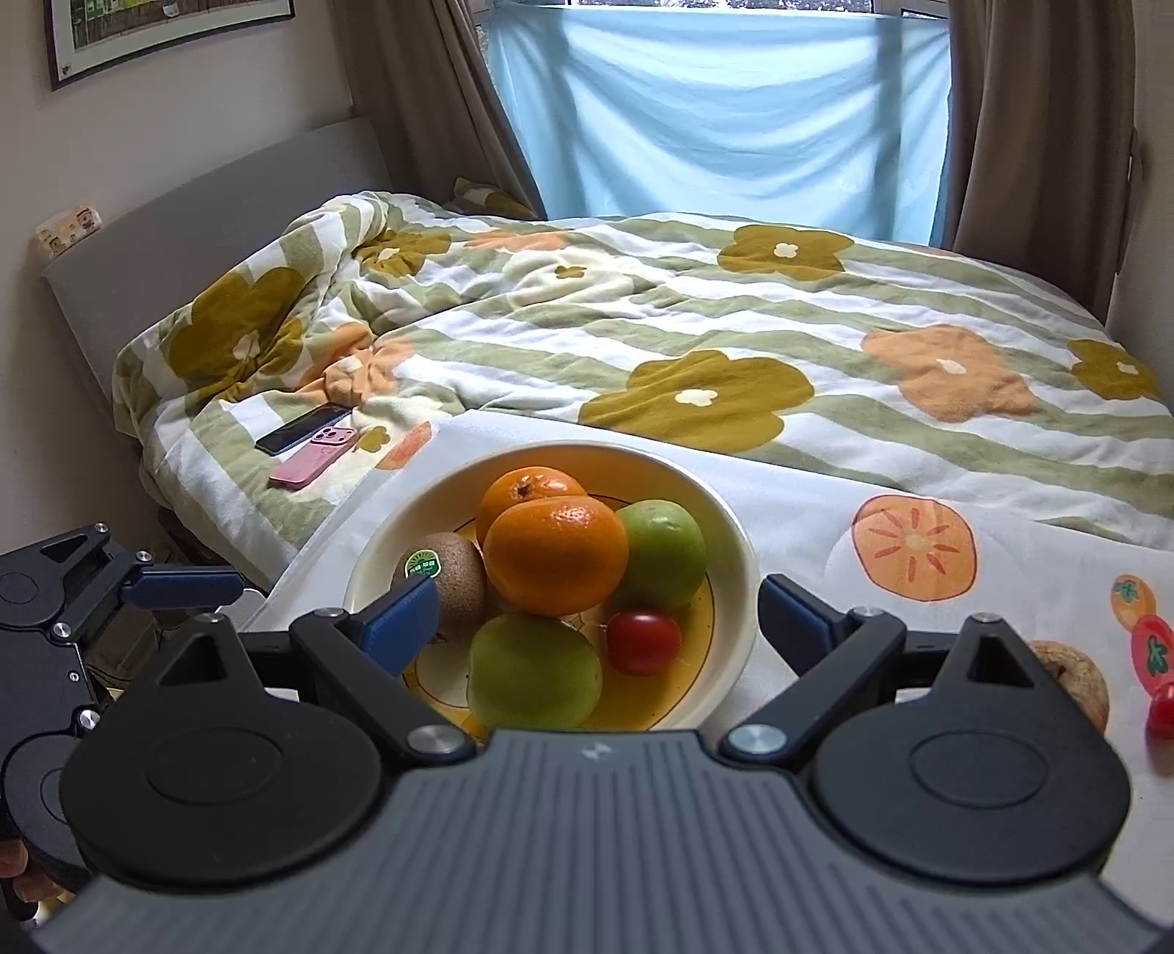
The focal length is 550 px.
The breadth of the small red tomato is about 3.5 centimetres.
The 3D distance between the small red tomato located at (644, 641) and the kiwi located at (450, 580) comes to 9.3 centimetres.
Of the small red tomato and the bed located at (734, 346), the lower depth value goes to the small red tomato.
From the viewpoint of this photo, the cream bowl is 25.2 centimetres away.
